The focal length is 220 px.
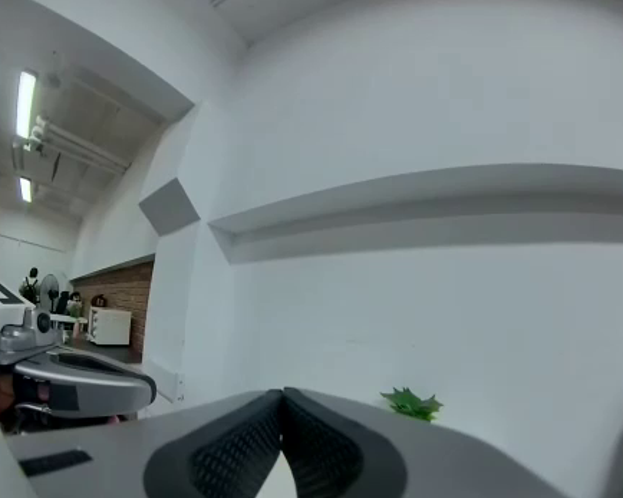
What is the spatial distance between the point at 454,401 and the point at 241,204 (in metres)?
0.941

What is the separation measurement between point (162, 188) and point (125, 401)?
958 millimetres

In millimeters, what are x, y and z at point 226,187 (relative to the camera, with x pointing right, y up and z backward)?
(-359, 273, -881)

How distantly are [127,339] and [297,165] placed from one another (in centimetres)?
168.8

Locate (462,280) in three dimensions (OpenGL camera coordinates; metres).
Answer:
(0.433, -0.077, -0.562)

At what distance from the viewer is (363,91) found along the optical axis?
2.347ft

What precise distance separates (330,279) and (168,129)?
1.223 m

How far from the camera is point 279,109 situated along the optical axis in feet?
2.896

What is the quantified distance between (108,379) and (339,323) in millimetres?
641

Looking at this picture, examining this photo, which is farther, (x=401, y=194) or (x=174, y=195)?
(x=174, y=195)

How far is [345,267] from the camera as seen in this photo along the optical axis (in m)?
0.724

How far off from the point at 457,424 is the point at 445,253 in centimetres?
48.5

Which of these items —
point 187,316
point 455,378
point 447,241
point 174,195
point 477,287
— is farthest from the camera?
point 174,195

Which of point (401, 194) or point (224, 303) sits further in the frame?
point (224, 303)

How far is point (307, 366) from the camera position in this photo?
0.663 metres

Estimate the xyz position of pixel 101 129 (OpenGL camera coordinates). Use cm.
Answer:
(-246.7, 159.2, -180.3)

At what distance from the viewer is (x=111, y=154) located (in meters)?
1.976

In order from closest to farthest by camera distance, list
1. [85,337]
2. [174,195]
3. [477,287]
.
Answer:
[477,287], [174,195], [85,337]

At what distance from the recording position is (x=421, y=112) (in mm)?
595

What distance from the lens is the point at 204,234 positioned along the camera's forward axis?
853 millimetres

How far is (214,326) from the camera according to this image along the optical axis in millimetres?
825

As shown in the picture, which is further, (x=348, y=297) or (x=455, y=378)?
(x=348, y=297)

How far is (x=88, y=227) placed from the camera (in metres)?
2.489
